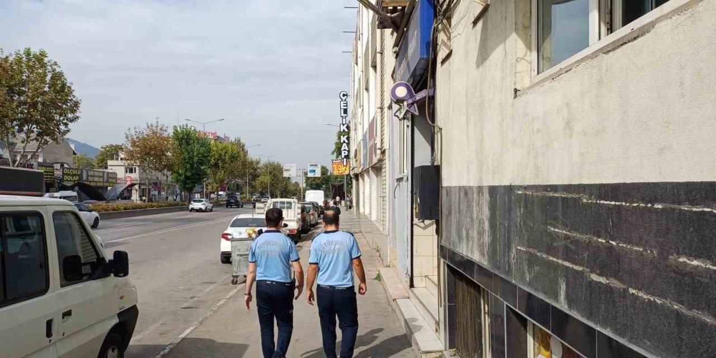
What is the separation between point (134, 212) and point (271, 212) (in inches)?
1643

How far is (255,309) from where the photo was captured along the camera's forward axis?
969cm

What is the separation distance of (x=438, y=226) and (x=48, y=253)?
465 centimetres

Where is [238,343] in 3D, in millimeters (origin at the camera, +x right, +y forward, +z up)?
(-1595, 7398, -2200)

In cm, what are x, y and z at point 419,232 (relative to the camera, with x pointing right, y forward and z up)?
(104, 928, -89)

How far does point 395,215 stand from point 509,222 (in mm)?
7757

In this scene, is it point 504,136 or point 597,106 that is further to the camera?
point 504,136

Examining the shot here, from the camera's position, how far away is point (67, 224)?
4.59 metres

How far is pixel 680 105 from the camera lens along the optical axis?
200 centimetres

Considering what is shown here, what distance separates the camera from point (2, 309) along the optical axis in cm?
352

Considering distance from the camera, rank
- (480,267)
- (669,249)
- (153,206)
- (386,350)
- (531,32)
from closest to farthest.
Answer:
1. (669,249)
2. (531,32)
3. (480,267)
4. (386,350)
5. (153,206)

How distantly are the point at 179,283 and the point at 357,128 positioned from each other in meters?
31.1

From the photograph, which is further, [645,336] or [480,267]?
[480,267]

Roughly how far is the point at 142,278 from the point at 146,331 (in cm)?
535

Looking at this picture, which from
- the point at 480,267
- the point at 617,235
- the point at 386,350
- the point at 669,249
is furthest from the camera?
the point at 386,350

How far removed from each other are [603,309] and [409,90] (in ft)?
19.3

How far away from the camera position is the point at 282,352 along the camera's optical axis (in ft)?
19.1

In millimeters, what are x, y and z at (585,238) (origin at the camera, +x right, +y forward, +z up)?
(1121, 2730, -291)

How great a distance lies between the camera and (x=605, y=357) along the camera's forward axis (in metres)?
2.49

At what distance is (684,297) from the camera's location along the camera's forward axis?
1963 mm

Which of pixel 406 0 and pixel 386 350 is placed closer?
pixel 386 350

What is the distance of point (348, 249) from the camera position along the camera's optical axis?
5.87 meters

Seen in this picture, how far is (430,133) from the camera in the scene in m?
9.19
